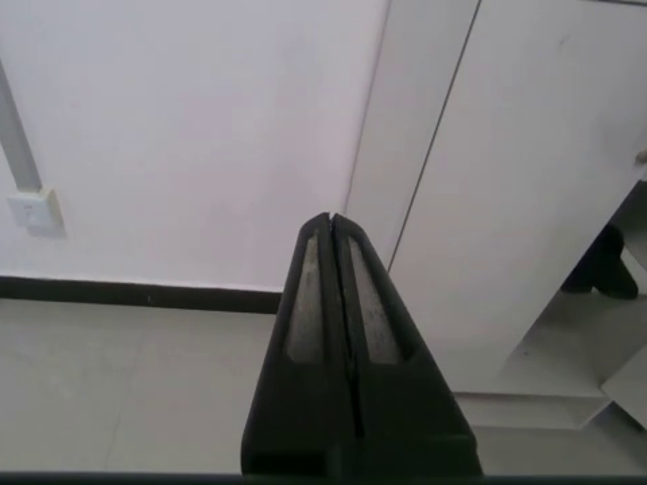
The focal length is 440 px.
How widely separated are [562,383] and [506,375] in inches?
4.81

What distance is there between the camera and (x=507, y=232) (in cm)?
59.0

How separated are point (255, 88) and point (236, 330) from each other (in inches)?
21.63

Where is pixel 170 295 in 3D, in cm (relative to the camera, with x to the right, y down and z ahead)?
(-35.8, 12.4, 98.9)

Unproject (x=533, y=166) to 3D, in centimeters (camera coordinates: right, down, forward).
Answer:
(24.3, -8.9, 52.3)

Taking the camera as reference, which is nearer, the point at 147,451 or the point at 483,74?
the point at 483,74

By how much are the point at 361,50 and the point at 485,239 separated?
1.184 feet

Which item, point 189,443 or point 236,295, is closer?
point 189,443

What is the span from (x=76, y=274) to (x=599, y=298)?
1122mm

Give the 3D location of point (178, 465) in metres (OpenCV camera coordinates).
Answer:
(-0.265, 0.406, 0.765)

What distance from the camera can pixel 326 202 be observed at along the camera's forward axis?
88.4 cm

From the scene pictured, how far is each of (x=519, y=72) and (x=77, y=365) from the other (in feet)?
3.10

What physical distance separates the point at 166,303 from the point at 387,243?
25.02 inches

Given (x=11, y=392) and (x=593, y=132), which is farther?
(x=11, y=392)

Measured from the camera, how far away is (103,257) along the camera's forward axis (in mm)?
917

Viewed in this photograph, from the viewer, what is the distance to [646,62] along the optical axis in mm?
459

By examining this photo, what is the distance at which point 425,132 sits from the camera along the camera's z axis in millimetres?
476

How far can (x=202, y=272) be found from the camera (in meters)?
0.97

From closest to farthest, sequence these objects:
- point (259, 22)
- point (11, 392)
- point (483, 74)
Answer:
1. point (483, 74)
2. point (259, 22)
3. point (11, 392)

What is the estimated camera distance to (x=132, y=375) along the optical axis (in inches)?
35.12

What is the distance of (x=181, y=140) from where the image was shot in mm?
769

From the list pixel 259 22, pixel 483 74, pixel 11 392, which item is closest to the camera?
pixel 483 74

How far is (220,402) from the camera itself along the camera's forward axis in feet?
2.93
